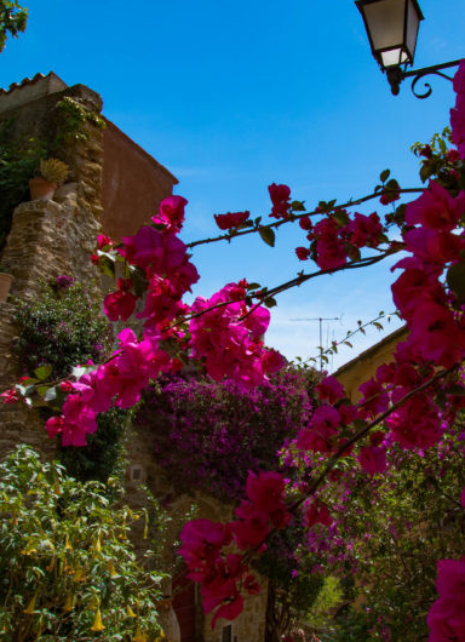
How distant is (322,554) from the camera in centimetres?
441

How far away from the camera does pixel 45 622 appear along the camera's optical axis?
5.88m

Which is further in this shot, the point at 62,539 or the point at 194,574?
the point at 62,539

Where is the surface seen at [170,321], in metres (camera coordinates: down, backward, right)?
(0.00, -1.57, -0.14)

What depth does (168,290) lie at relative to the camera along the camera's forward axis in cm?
151

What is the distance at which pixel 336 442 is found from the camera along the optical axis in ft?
4.84

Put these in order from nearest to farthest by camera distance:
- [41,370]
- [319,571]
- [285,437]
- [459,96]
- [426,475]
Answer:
[459,96] < [41,370] < [426,475] < [319,571] < [285,437]

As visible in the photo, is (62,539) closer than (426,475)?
No

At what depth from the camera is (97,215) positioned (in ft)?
36.8

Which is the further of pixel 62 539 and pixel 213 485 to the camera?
pixel 213 485

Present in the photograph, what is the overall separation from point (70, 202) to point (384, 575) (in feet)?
27.1

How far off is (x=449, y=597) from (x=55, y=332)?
26.8ft

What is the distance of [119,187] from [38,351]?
474cm

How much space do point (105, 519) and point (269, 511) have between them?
5.80m

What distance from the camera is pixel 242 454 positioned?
1093 centimetres

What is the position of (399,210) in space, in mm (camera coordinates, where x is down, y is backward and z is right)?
(-265, -1620, 399)

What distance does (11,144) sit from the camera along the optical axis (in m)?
11.7

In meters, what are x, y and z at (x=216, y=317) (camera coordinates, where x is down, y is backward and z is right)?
(-0.01, -1.63, -0.03)

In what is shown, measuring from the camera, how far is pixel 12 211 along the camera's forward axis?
35.5 ft

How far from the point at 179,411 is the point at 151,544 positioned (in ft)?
6.60

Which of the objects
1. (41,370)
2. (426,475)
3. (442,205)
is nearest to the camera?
(442,205)

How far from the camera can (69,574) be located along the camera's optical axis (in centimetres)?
620

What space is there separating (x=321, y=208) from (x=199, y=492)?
9.54 meters
